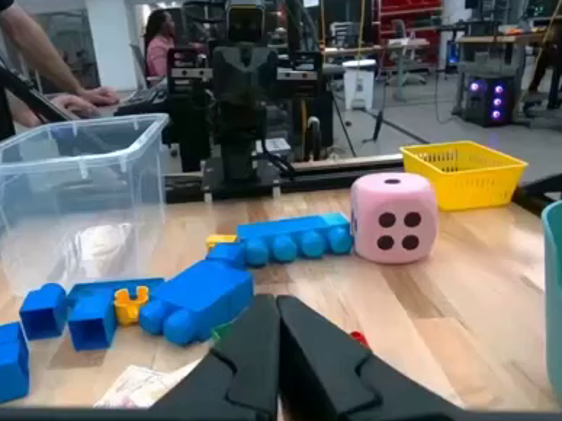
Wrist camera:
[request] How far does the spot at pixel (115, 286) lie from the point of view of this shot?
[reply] Approx. 17.8 in.
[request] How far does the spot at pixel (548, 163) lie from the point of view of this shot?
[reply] Approx. 140.6 in.
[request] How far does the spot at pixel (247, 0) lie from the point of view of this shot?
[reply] Approx. 22.1 in.
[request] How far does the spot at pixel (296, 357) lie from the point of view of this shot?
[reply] Approx. 3.2 in.
